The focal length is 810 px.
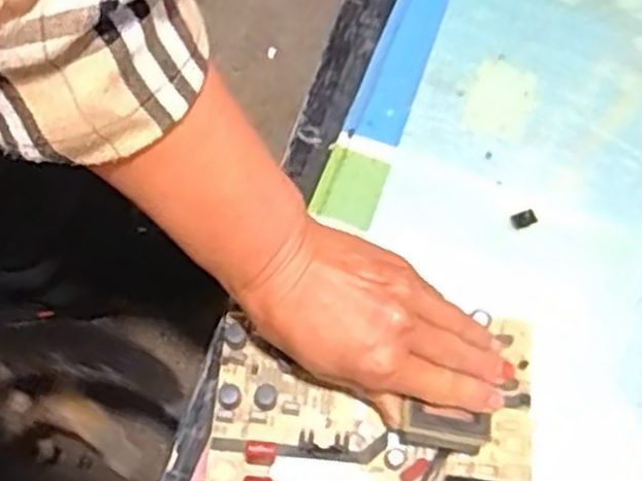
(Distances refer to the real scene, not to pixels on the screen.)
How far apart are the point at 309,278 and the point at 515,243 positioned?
16.5 centimetres

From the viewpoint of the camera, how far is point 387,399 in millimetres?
436

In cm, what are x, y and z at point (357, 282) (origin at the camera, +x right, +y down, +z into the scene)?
(1.8, 2.1, 40.8)

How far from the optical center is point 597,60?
1.851 feet

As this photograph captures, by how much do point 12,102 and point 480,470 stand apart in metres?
0.307

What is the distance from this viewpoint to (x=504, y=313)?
492 millimetres

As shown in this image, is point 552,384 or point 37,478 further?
point 37,478

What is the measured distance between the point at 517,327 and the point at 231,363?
0.564 ft

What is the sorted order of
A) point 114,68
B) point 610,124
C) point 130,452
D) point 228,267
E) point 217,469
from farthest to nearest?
point 130,452
point 610,124
point 217,469
point 228,267
point 114,68

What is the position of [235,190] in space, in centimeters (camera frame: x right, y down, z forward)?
(-4.0, -2.3, 38.0)

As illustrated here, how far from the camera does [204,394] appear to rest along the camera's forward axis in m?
0.471

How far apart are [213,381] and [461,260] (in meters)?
0.170

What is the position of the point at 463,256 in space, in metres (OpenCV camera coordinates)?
(0.089, 0.010, 0.507)

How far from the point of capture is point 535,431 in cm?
45.8

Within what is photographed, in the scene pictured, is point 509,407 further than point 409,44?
No

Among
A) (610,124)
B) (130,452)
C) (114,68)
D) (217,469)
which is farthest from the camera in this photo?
(130,452)

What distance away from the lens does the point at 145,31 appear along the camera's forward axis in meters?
0.313

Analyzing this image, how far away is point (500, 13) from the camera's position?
57.6 cm

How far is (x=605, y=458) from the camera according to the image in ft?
1.501

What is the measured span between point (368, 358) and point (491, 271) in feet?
0.451

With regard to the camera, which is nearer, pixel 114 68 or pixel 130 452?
pixel 114 68

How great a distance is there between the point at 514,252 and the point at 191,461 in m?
0.233

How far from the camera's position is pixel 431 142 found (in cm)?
53.8
